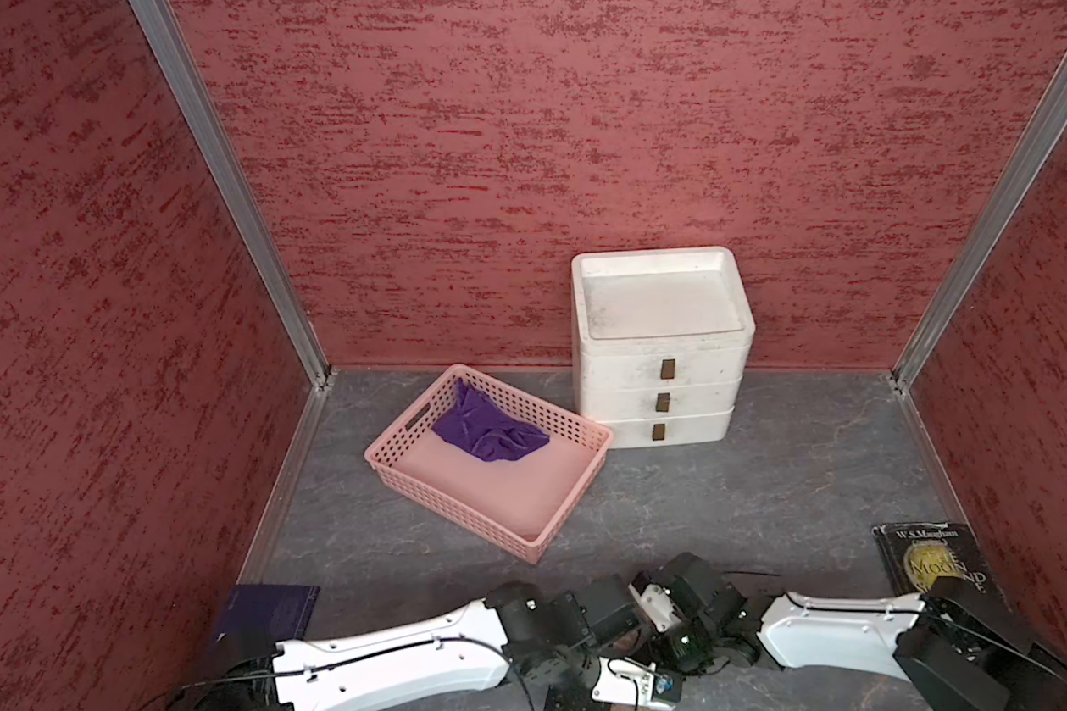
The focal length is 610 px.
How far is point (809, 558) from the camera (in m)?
0.983
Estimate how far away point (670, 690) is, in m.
0.647
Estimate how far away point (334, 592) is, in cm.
93.3
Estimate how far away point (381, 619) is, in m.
0.912
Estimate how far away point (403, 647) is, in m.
0.482
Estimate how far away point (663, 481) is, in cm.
107.3
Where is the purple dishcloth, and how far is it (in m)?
(477, 425), 1.100 m
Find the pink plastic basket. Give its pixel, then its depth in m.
(521, 504), 1.039 m
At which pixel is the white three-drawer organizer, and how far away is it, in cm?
(658, 375), 97.8 cm
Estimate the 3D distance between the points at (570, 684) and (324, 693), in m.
0.275
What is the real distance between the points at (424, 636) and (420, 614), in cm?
44.8
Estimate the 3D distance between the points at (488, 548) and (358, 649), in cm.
51.1
